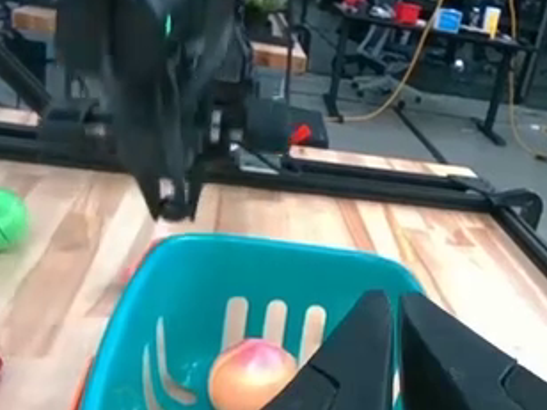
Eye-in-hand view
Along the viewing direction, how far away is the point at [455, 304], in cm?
63.8 cm
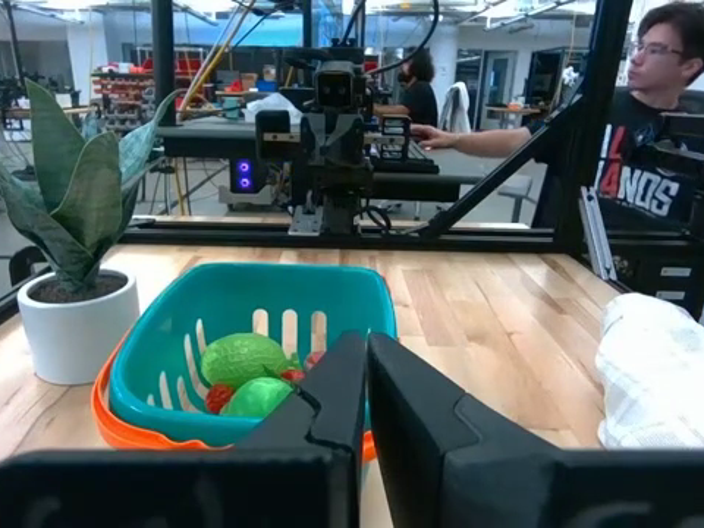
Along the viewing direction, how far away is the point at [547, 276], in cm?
72.7 cm
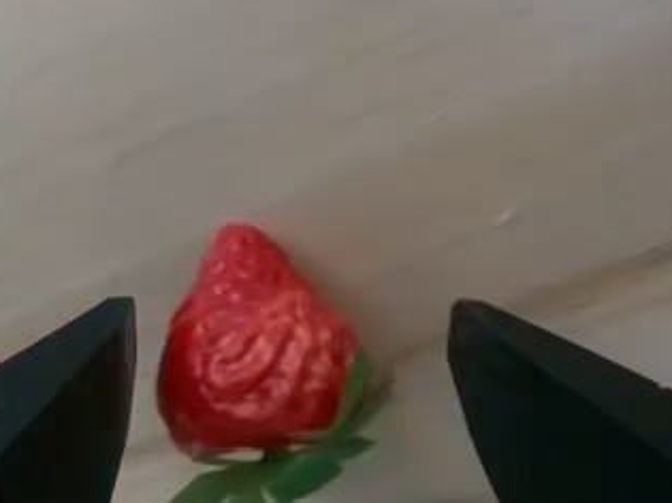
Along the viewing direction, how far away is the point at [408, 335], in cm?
12.3 cm
